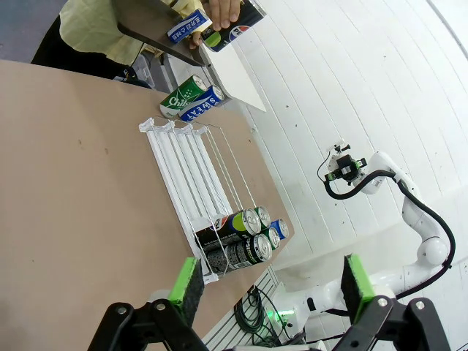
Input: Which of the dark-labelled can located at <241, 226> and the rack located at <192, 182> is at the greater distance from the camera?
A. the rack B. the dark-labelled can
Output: A. the rack
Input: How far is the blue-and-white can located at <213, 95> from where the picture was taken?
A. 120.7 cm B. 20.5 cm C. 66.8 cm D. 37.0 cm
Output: C. 66.8 cm
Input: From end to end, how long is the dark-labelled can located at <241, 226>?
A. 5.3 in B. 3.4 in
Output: A. 5.3 in
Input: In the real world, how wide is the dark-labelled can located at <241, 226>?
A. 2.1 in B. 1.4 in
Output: A. 2.1 in
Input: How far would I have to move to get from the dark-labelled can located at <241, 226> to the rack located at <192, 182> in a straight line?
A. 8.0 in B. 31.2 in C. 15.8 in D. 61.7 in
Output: A. 8.0 in
